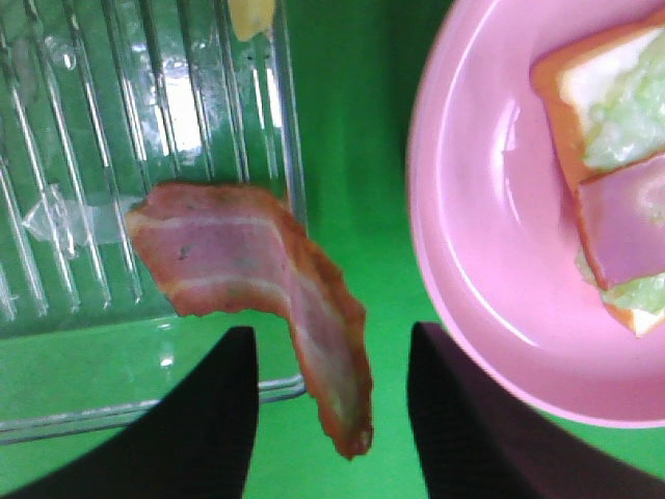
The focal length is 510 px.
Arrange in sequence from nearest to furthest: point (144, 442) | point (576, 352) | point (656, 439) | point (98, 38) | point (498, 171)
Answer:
1. point (144, 442)
2. point (98, 38)
3. point (498, 171)
4. point (576, 352)
5. point (656, 439)

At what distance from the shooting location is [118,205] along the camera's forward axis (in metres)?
0.17

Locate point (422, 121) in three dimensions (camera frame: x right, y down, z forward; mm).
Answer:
(27, -32, 154)

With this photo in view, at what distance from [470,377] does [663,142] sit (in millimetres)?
122

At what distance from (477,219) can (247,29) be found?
0.10 m

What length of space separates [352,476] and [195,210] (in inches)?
5.45

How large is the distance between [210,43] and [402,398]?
157mm

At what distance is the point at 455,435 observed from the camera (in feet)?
0.28

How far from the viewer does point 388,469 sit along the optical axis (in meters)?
0.23

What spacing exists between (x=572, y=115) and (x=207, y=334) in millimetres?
148

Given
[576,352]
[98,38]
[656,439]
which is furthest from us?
[656,439]

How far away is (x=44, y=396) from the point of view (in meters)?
0.20

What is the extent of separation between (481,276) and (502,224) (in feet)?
0.07

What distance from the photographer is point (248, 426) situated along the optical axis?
0.11 metres

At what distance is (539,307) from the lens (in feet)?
0.67

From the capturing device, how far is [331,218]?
18.8 centimetres

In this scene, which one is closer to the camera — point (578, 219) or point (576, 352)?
point (578, 219)

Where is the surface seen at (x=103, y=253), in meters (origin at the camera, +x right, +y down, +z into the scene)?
(-0.079, 0.009, 0.180)

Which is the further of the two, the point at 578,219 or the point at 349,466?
the point at 349,466

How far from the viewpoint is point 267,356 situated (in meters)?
0.20

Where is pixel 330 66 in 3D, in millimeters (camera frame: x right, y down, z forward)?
(0, -53, 171)

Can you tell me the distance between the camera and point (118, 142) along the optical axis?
169 millimetres

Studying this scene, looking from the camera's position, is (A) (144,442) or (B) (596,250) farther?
(B) (596,250)
